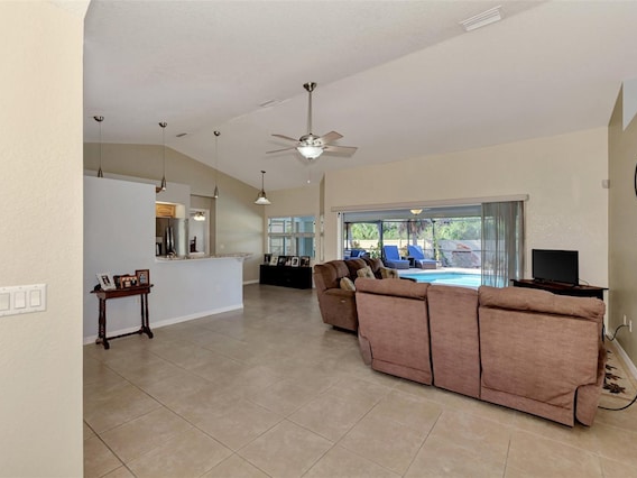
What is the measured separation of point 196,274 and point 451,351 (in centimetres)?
421

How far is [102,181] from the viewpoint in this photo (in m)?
4.25

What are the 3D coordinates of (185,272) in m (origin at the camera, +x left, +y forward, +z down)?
(2.21, 5.18, 0.55)

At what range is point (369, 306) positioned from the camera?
3.07 metres

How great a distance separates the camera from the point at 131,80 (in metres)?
3.27

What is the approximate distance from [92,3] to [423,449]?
3.61m

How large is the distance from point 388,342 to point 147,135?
5755 millimetres

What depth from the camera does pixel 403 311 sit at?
113 inches

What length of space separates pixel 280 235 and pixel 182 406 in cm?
720

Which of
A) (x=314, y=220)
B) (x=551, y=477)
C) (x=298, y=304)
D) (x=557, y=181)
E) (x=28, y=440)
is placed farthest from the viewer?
(x=314, y=220)

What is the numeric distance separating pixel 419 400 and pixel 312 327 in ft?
7.87

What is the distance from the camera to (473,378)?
2604 millimetres

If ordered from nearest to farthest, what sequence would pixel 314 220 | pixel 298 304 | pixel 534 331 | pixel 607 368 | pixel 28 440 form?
pixel 28 440
pixel 534 331
pixel 607 368
pixel 298 304
pixel 314 220

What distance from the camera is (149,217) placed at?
4.71m

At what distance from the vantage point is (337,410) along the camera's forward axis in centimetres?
251

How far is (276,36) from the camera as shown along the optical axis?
254cm

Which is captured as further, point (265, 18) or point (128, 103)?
point (128, 103)

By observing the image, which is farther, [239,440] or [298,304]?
[298,304]

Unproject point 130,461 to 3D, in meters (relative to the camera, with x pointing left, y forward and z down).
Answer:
(1.17, 1.95, 1.39)

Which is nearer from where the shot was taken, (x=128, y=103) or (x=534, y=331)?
(x=534, y=331)

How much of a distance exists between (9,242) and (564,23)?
4.16 metres

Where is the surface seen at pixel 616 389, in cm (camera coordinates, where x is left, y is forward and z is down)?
(-270, 281, 137)

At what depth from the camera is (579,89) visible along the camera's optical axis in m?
3.64
